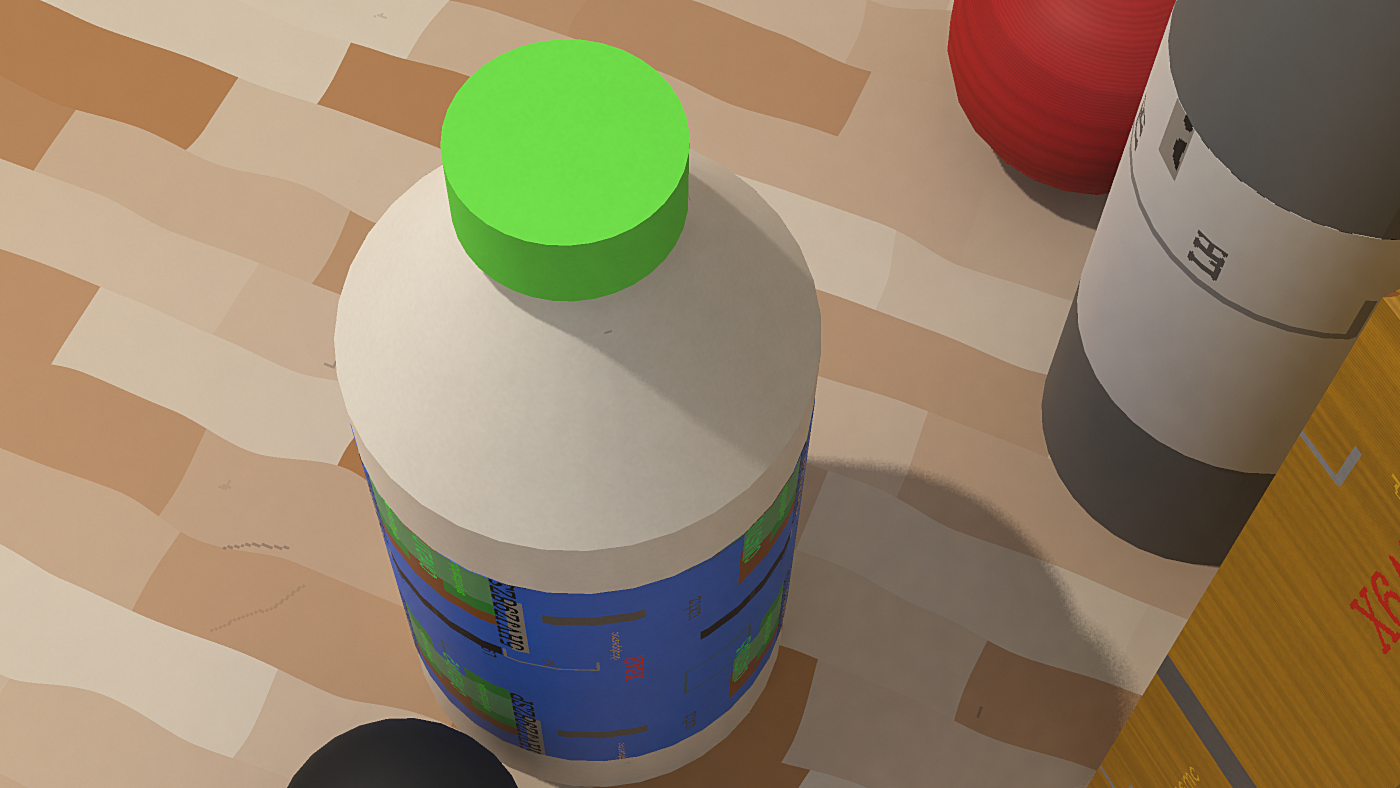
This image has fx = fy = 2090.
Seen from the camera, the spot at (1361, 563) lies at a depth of 24 centimetres.
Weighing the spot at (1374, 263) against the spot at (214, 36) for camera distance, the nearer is the spot at (1374, 263).
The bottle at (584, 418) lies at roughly 27 centimetres from the camera.
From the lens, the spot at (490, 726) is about 36 centimetres away.
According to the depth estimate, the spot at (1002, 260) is 42 centimetres from the camera.
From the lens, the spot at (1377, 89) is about 27 centimetres away.
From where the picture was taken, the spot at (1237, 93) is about 28 centimetres away.
